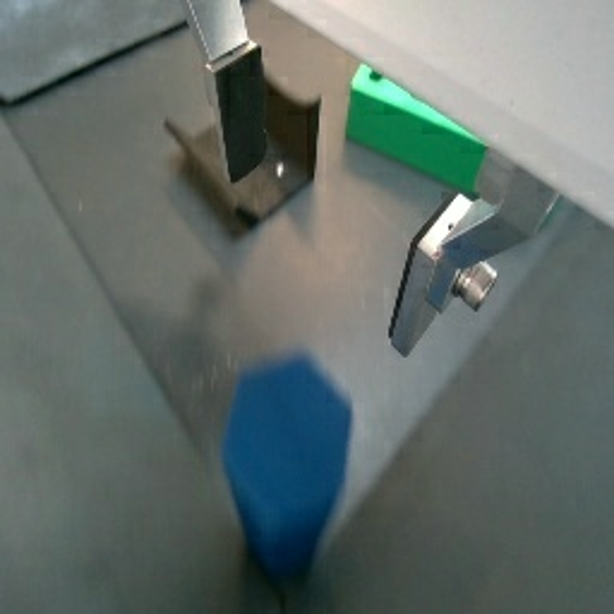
The camera is separated from the spot at pixel (x=75, y=346) by 26.2 cm.
The estimated distance from the spot at pixel (x=75, y=346) to the spot at pixel (x=315, y=324) is 18.5 cm.
Looking at the spot at pixel (x=344, y=128) and the spot at pixel (x=324, y=277), the camera sits closer to the spot at pixel (x=324, y=277).
The camera depth at the spot at pixel (x=113, y=308) is 32.8 cm.
The distance from the camera to the spot at pixel (x=526, y=430) is 23.0 cm.
Looking through the camera, the spot at pixel (x=145, y=121) is about 43.6 cm away.
The depth of the spot at pixel (x=315, y=324) is 33.1 cm.
